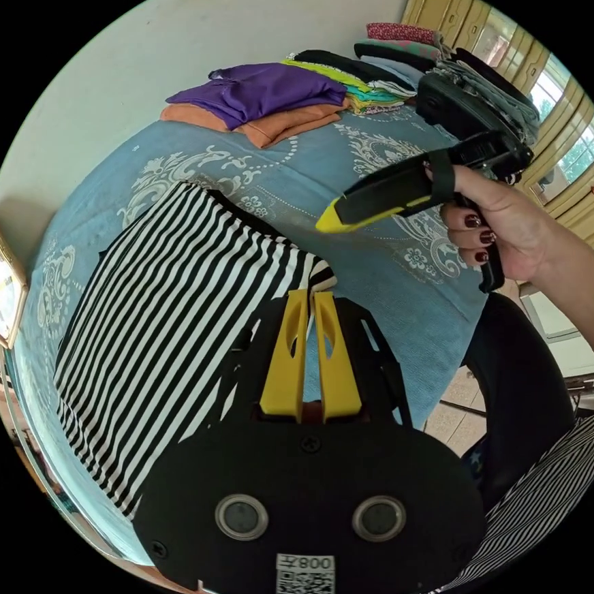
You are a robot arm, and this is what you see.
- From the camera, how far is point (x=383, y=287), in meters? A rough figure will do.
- around 0.29 m
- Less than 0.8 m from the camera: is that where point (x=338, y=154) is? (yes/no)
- yes
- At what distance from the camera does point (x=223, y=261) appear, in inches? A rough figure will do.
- around 11 in
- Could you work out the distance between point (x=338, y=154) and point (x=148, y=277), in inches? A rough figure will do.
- around 19 in
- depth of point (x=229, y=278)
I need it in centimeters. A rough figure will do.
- around 27 cm
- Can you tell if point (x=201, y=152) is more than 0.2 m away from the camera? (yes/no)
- yes
